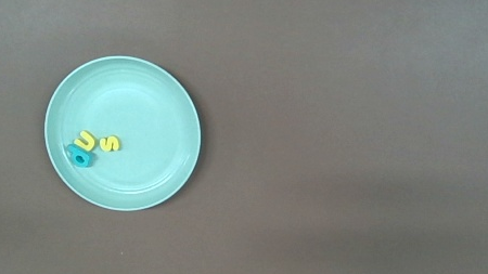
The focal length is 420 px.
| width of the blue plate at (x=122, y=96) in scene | 19.9 centimetres |
